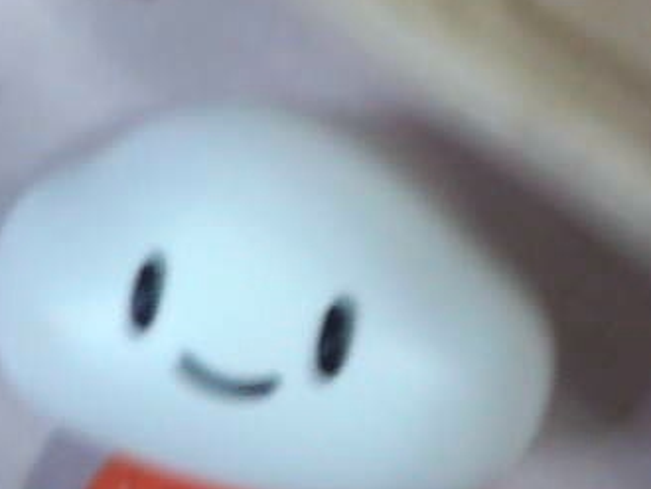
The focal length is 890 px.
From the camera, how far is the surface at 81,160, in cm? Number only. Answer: 12
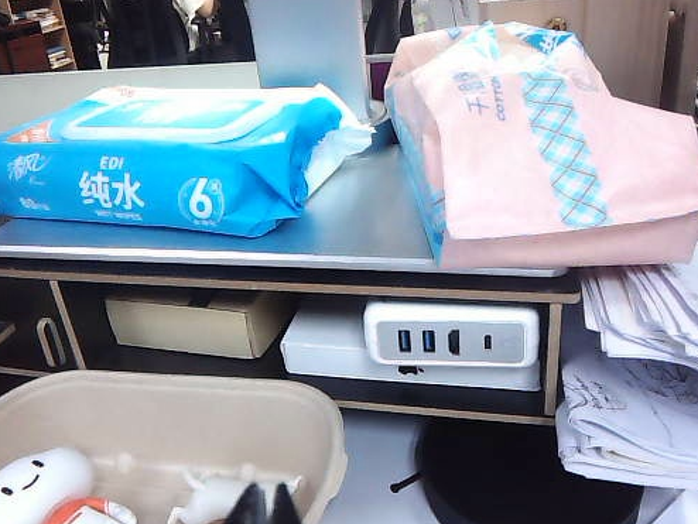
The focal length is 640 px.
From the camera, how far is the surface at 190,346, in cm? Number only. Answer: 36
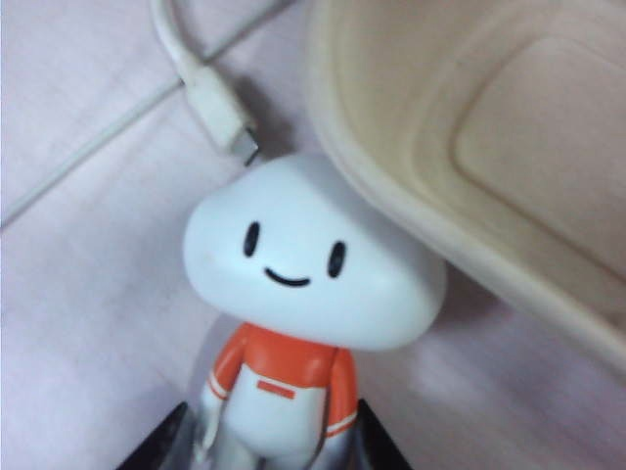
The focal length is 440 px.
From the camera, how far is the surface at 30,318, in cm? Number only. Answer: 13
